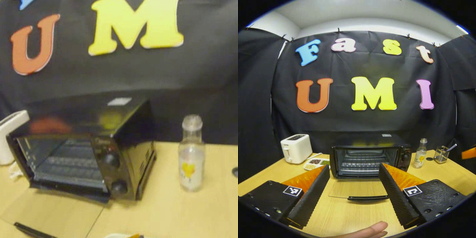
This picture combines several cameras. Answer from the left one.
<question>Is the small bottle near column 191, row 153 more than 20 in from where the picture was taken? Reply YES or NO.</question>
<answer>NO</answer>
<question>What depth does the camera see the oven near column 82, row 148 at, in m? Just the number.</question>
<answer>0.622</answer>
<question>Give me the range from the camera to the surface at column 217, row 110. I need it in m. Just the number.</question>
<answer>0.632</answer>
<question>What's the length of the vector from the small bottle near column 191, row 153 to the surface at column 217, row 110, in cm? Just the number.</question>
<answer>32.8</answer>
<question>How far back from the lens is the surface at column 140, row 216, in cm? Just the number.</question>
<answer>38.6</answer>
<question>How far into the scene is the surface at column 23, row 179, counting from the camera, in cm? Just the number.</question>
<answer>64.9</answer>
